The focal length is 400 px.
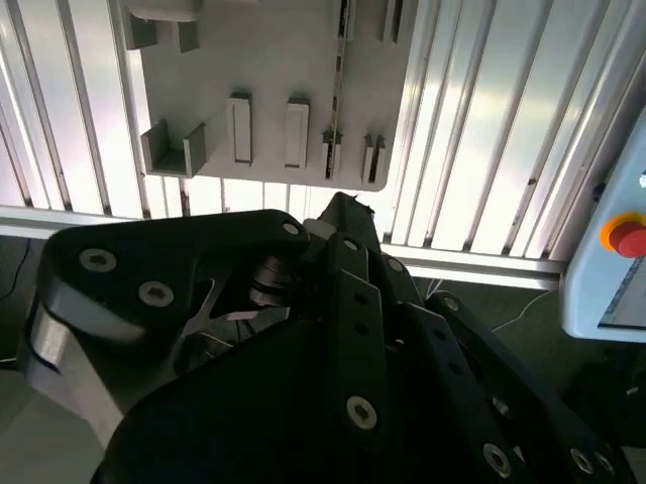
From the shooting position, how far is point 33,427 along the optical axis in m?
1.448

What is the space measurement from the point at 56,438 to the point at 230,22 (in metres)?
1.690

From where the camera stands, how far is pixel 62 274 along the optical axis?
6.8 cm

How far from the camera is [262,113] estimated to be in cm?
32.8

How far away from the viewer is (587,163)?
348mm

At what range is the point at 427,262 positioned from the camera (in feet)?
1.349

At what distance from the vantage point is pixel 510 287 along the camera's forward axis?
145.6cm

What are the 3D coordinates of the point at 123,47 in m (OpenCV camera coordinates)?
(-0.158, -0.153, 0.316)

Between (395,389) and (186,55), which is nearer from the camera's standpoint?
(395,389)

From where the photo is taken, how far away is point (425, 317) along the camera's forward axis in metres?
0.102

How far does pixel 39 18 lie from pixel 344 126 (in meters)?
0.250

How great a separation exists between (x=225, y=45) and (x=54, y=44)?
141 millimetres

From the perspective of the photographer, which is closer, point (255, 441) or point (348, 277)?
point (255, 441)

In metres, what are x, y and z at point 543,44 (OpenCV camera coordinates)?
(0.168, -0.147, 0.299)

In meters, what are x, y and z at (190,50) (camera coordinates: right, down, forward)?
(-0.101, -0.145, 0.306)

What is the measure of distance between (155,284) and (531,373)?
0.094 m

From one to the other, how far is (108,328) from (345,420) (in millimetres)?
43

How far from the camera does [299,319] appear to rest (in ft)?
0.300

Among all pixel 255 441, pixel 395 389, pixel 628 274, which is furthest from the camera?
pixel 628 274

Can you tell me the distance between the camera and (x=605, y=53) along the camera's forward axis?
0.981 feet

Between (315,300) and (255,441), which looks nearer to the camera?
(255,441)

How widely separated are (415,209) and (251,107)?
175 mm

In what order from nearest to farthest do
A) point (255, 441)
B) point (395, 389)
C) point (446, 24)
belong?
point (255, 441) < point (395, 389) < point (446, 24)
